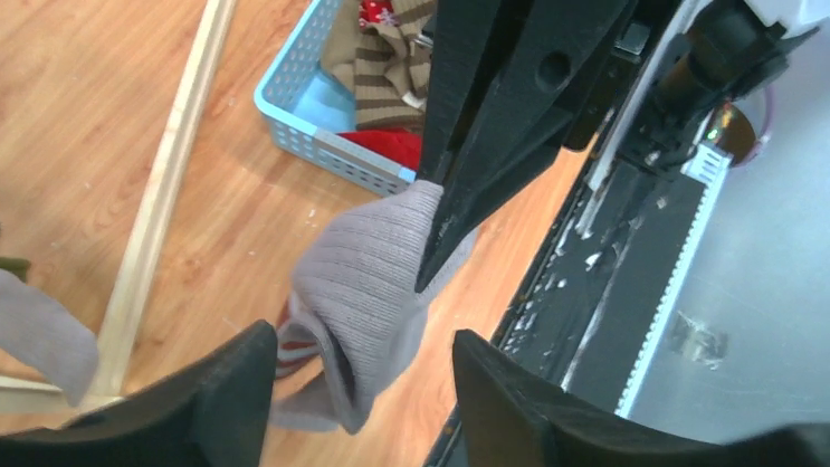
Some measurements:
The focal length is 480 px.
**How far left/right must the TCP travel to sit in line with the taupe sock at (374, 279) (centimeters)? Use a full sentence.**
The sideways correction needed to align the end effector with the taupe sock at (374, 279) is 0.3 centimeters right.

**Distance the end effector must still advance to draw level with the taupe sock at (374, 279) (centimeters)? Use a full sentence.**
Ignoring sideways offset, the taupe sock at (374, 279) is ahead of the fingertips along the gripper's axis by 1.0 centimeters.

